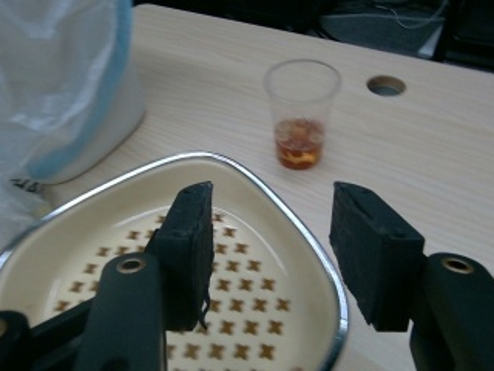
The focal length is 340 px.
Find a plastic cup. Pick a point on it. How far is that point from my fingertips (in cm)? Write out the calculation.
Where the fingertips would meet: at (269, 204), depth ≈ 11.2 cm
Plastic cup: at (301, 81), depth ≈ 33.5 cm
Ahead = object depth - fingertip depth = 33.5 - 11.2 = 22.3 cm
Right of the fingertips ≈ 5.0 cm
Down from the fingertips ≈ -11.0 cm
Straight-line distance = √(ahead² + right² + down²) = √(22.3² + 5.0² + (-11.0)²) = 25.4 cm
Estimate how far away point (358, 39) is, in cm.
175.6
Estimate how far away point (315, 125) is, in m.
0.310
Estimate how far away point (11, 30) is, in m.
0.251
